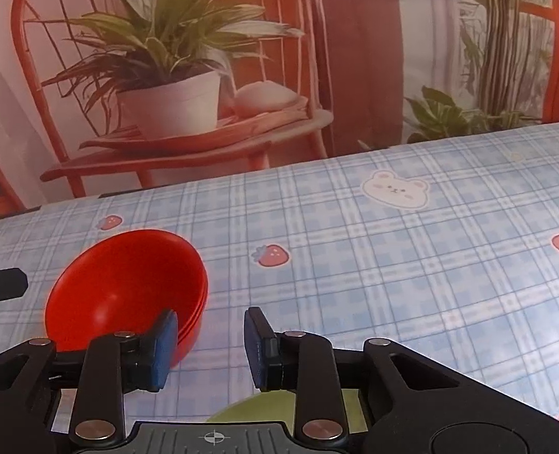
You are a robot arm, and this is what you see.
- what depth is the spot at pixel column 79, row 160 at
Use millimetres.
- Roughly 545 millimeters.
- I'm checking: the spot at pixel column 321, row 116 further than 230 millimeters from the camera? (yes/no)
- Yes.
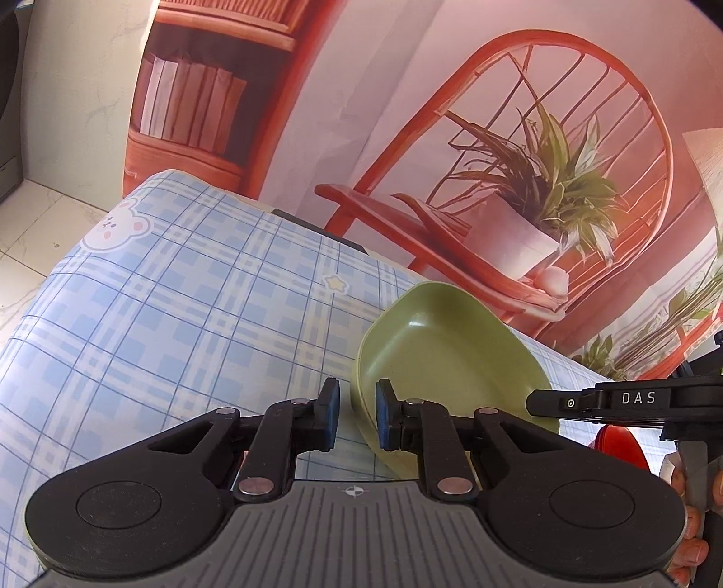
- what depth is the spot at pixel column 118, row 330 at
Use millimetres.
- Roughly 136 millimeters.
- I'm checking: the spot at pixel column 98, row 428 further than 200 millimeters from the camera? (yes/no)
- No.
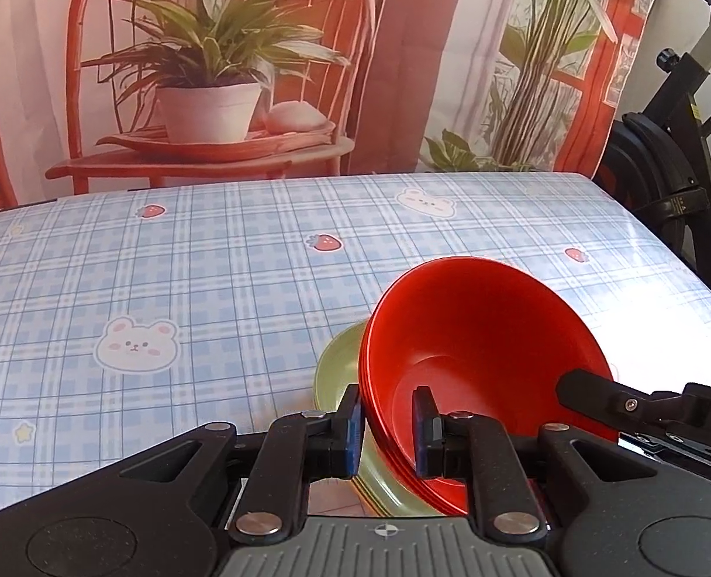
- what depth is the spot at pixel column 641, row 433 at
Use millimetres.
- Roughly 132 millimeters.
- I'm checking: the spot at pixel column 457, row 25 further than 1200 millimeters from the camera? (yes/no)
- No.
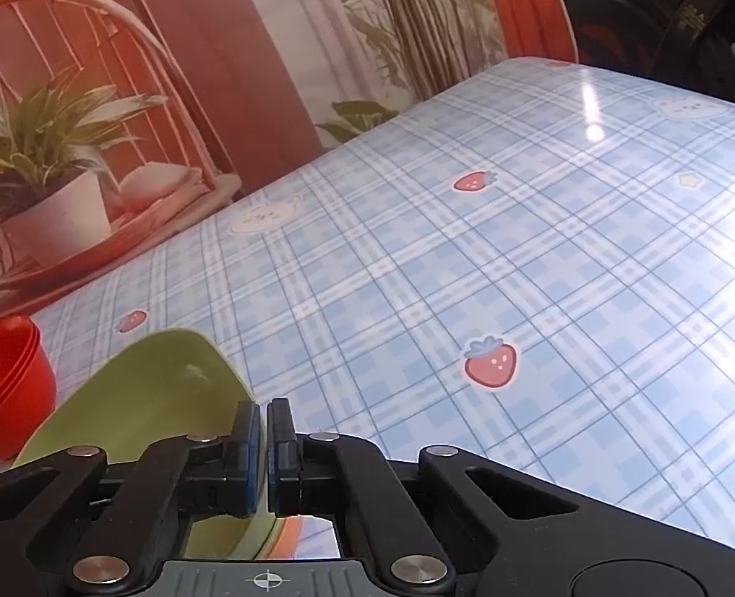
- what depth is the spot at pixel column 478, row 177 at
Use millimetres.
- Roughly 363 millimeters.
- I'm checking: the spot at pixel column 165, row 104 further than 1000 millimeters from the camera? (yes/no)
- No.
